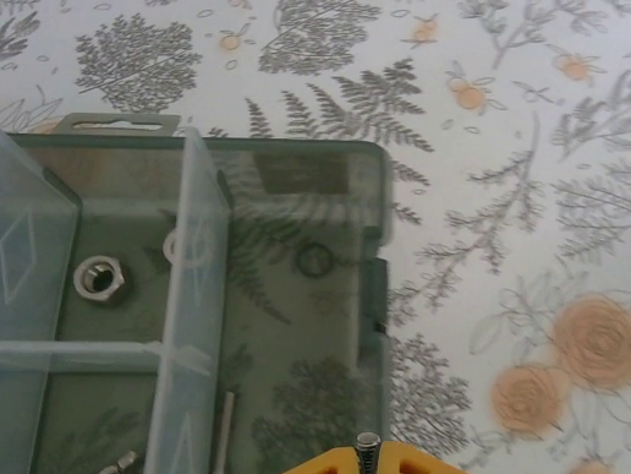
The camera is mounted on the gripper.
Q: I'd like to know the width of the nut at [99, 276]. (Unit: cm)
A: 2.0cm
